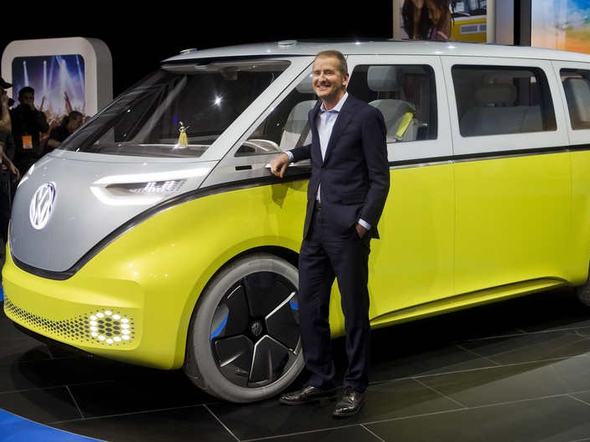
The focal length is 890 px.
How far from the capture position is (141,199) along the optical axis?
12.9ft

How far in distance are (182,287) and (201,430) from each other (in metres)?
0.64

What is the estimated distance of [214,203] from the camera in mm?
3981

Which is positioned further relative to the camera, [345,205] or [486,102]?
[486,102]

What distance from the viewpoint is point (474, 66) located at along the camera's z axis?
499 centimetres

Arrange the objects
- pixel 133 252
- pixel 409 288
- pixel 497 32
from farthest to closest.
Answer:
pixel 497 32 → pixel 409 288 → pixel 133 252

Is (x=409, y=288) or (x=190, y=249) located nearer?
(x=190, y=249)

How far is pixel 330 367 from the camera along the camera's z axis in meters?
4.25

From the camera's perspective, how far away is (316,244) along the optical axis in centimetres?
405

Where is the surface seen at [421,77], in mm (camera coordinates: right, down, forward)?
(673, -764, 4761)

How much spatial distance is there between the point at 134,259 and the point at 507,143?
230cm

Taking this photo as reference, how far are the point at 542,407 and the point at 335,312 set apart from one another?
106 cm

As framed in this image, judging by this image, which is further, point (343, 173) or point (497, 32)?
point (497, 32)

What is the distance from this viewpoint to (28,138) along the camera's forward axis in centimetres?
936

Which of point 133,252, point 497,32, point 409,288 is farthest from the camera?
point 497,32

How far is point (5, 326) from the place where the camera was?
19.1 ft

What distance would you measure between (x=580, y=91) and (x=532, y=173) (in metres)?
0.87

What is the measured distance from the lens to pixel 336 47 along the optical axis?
4.50 metres

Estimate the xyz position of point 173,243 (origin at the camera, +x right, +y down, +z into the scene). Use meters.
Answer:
(-0.52, 0.10, 3.89)

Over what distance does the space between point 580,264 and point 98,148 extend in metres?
3.00

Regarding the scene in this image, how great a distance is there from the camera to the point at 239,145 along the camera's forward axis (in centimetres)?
409

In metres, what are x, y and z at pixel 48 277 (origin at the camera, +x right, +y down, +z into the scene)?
(-1.12, 0.26, 4.12)

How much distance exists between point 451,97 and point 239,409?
6.51 ft
